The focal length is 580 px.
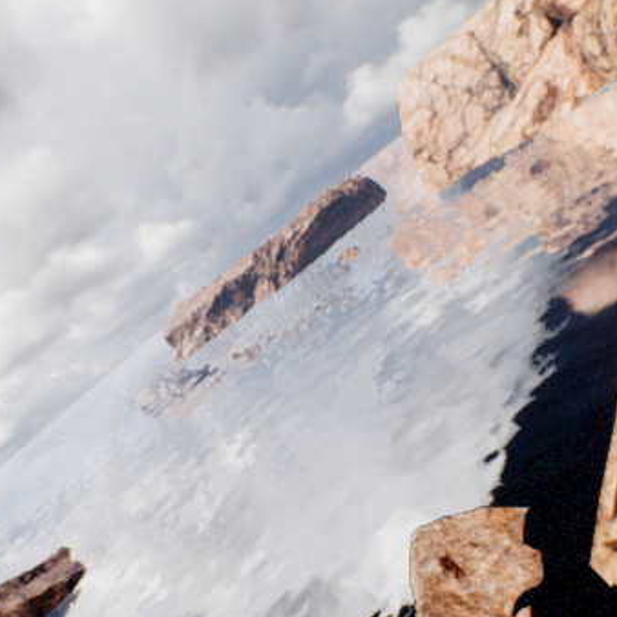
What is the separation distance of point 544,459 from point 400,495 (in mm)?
12918

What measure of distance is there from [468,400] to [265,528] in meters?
24.9

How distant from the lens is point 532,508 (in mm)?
37211

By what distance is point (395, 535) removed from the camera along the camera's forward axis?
144ft

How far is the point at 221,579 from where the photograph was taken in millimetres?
55556

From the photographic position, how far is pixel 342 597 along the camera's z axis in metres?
41.2

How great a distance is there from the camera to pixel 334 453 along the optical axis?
6420 cm

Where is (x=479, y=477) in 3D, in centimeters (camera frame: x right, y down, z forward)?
(1321, 1333, 4374)

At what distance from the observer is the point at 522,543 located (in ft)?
115

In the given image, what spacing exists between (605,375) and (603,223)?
3177cm

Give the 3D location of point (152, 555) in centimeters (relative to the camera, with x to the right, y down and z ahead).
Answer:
(-2103, 3346, 7325)

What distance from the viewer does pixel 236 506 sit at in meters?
69.3

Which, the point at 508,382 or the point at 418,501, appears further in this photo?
the point at 508,382

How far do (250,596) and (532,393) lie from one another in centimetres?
3072

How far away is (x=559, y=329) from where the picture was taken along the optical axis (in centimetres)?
5602

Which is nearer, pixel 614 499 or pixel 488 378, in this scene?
pixel 614 499

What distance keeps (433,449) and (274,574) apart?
18.5m

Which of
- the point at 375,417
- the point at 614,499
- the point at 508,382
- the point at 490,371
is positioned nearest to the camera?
the point at 614,499

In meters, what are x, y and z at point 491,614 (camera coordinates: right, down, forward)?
(10.60, 17.69, 31.08)

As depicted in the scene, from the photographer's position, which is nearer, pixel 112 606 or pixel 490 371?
pixel 490 371

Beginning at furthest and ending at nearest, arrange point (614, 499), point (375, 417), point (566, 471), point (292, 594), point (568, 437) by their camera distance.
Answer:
1. point (375, 417)
2. point (292, 594)
3. point (568, 437)
4. point (566, 471)
5. point (614, 499)

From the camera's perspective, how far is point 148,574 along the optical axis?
68.8 meters

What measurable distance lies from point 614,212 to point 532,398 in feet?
112
